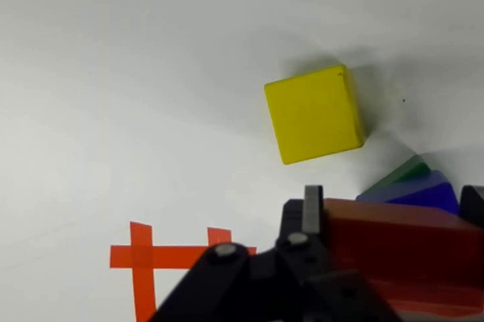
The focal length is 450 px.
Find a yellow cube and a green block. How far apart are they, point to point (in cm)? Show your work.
Yellow cube: pixel (311, 99), depth ≈ 26.2 cm
Green block: pixel (414, 169), depth ≈ 25.7 cm
Gap in the image plane ≈ 7.1 cm
Depth gap = 26.2 - 25.7 = 0.5 cm
Total distance = √(gap in the image plane² + depth gap²) = √(7.1² + 0.5²) = 7.1 cm
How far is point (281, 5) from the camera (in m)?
0.310
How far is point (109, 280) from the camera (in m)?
0.357
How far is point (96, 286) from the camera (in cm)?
36.0
